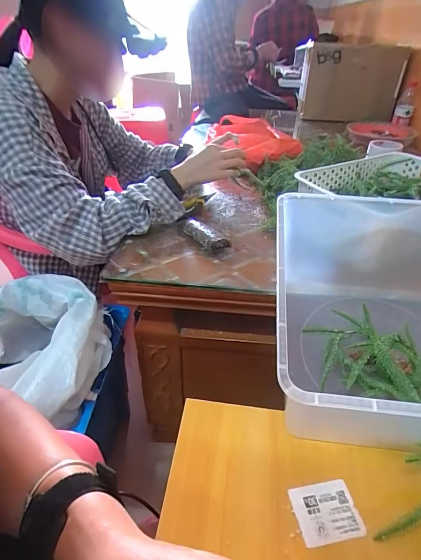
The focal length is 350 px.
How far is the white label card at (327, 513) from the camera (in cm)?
32.9
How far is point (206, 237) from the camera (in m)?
0.65
